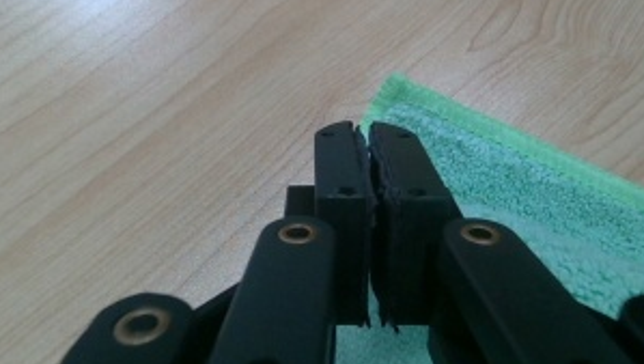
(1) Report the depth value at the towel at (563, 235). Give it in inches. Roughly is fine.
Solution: 5 in
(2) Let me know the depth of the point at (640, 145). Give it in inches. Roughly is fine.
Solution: 6 in
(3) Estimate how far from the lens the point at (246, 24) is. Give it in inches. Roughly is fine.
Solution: 7 in
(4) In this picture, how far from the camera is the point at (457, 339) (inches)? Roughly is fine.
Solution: 3 in
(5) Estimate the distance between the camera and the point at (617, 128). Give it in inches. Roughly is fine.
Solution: 6 in
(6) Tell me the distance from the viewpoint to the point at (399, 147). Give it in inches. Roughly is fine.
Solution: 4 in
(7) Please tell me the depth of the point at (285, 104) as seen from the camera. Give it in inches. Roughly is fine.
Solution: 6 in
